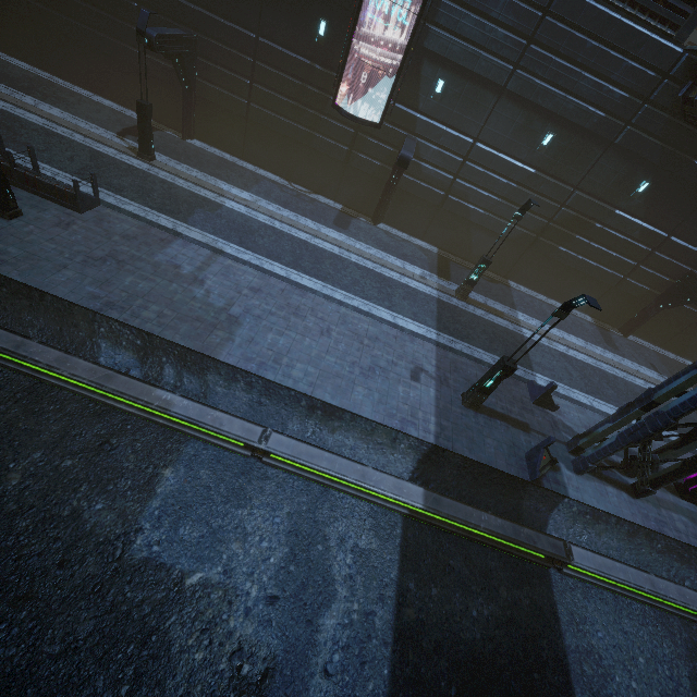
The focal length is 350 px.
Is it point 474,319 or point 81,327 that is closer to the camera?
point 81,327

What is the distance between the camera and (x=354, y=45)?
16.7 metres

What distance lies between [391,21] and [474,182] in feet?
27.4

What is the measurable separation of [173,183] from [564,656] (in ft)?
74.6

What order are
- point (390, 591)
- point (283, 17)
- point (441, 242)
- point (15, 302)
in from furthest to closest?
point (441, 242)
point (283, 17)
point (15, 302)
point (390, 591)

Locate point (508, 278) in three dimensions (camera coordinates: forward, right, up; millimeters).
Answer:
(22797, 10437, 4595)

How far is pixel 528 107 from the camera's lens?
16891 mm

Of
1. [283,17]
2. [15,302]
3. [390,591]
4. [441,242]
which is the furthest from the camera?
[441,242]

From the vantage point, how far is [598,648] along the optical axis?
9.88m

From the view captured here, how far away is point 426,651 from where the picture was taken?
8.43 metres

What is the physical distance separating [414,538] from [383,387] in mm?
4762

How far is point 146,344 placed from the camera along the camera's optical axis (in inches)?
420

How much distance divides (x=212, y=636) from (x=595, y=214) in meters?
24.3

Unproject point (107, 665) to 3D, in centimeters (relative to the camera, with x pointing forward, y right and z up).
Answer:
(656, -454, -598)

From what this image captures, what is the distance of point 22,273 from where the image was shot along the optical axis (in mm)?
10406

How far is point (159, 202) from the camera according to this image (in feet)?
50.0

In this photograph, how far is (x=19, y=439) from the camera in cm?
851

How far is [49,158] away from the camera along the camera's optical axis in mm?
14656

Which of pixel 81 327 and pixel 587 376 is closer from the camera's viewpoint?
pixel 81 327

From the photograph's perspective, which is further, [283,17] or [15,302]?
[283,17]

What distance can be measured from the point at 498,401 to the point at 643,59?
15987mm

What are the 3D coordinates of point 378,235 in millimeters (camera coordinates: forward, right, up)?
(20453, 1758, 6615)

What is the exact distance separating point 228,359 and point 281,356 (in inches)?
67.7
